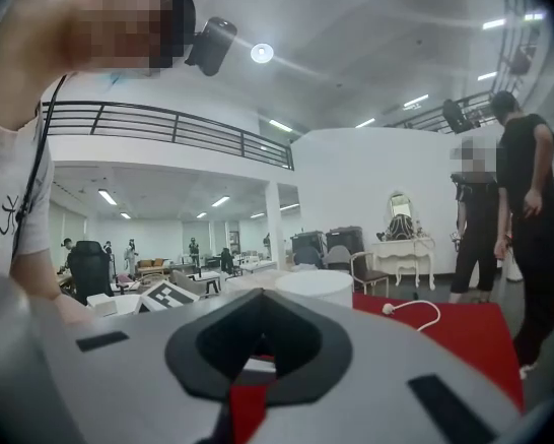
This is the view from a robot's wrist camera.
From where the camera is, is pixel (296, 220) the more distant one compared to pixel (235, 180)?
Yep.

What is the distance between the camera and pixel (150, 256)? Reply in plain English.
Approximately 4.38 m.

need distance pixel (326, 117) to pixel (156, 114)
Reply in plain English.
I get 4.61 m.

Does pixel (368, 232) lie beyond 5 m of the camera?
Nope.

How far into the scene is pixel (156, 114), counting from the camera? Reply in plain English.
Looks like 1.94 m.

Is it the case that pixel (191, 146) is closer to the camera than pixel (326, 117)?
Yep.

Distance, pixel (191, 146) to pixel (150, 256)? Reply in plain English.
Somewhere around 4.42 m.

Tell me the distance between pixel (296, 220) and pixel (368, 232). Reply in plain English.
I'd say 2.58 m.

